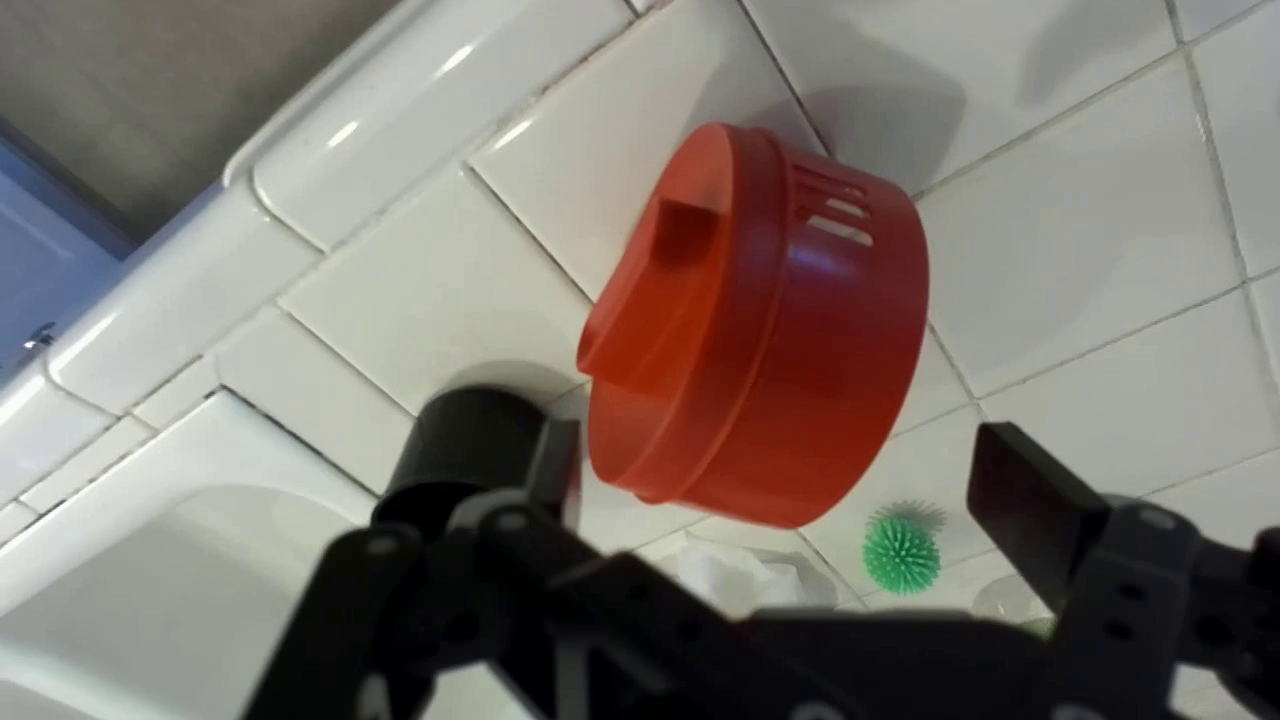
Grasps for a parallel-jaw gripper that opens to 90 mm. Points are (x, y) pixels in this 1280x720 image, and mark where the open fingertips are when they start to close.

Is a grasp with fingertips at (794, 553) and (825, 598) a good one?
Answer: No

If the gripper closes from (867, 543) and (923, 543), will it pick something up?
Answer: No

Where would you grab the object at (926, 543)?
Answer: [[849, 547], [942, 540]]

